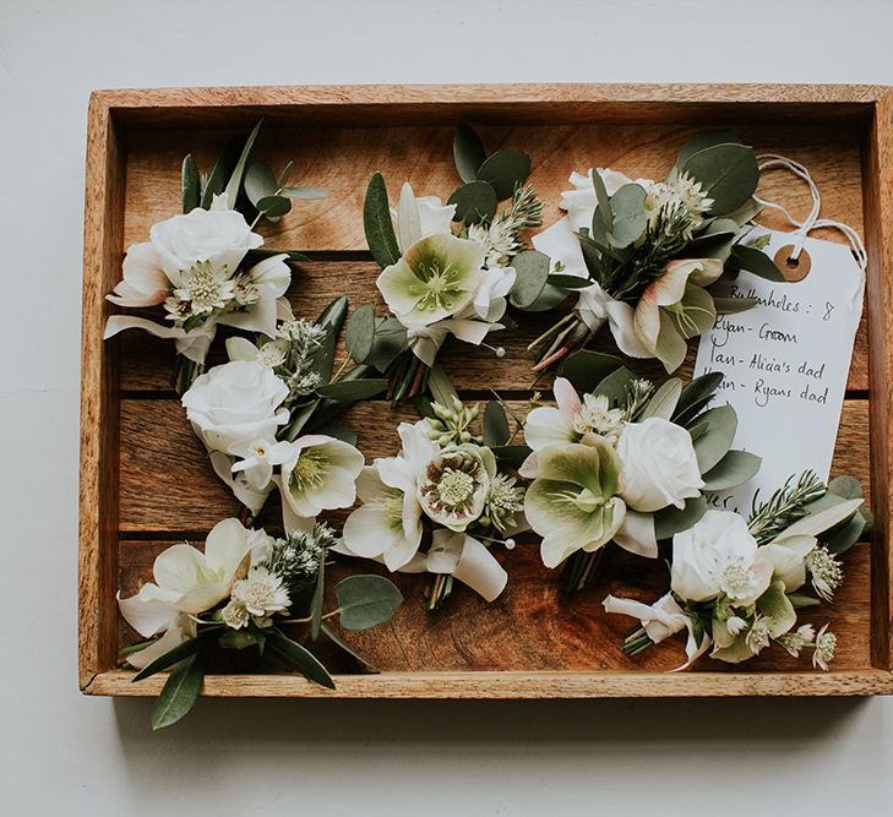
Question: Quick check: width of the wooden slat at column 200, row 497?
Answer: I'd say 5.8 cm.

Question: How wide does the hand have to open to take the paper tag at column 788, row 364?
Answer: Around 6.8 cm across.

Question: Looking at the rosemary sprig at column 784, row 506, how wide is it?
Answer: I'd put it at 1.5 cm.

Question: Need depth of the string loop on tag at column 813, row 210 from the camera.
Answer: The depth is 60.6 cm.

